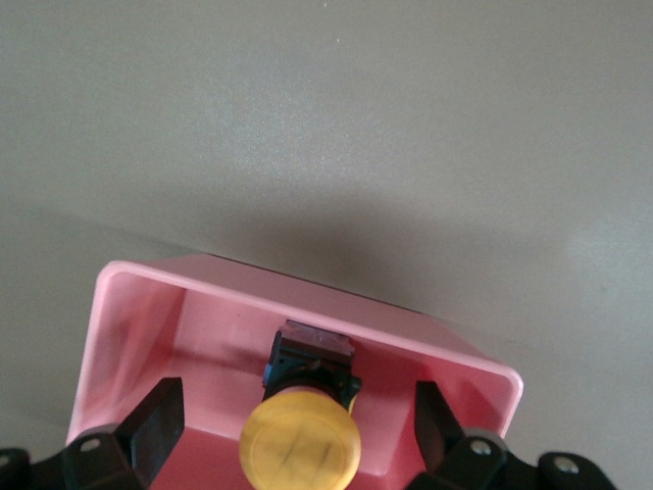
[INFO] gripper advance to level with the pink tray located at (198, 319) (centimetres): 3.6
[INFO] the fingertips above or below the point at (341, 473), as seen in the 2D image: above
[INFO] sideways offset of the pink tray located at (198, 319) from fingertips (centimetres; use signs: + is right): -5.4
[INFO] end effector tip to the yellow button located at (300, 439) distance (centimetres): 4.4
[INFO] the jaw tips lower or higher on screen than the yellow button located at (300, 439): higher
